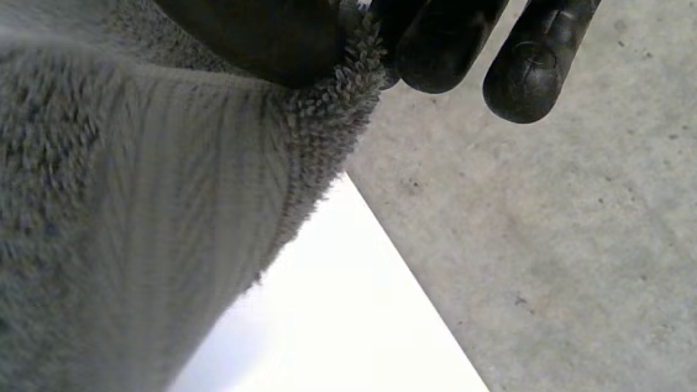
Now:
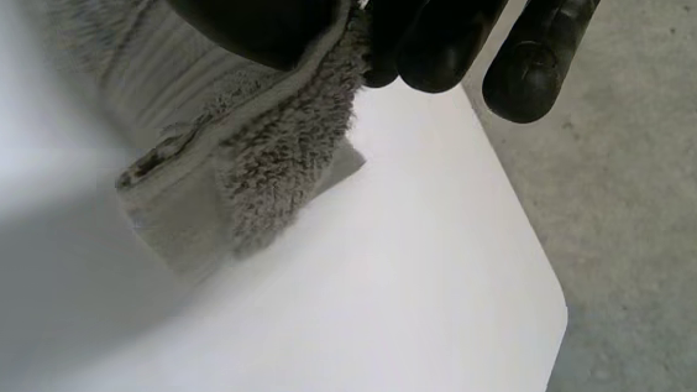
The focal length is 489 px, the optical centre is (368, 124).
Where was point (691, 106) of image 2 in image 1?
[635, 273]
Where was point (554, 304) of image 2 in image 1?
out of view
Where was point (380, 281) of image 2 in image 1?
out of view
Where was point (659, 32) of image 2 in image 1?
[588, 203]
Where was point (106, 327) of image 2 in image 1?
out of view
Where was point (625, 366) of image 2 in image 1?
out of view
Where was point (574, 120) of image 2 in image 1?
[526, 295]
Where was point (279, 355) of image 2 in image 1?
out of view
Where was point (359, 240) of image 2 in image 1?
out of view
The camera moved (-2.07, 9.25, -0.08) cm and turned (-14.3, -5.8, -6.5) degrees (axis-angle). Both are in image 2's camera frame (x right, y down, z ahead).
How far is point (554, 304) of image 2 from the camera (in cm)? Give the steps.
Same point in image 1: out of view, so can't triangulate
Depth ≈ 64.9 cm
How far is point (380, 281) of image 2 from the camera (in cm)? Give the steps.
Same point in image 1: out of view, so can't triangulate
Depth ≈ 41.1 cm
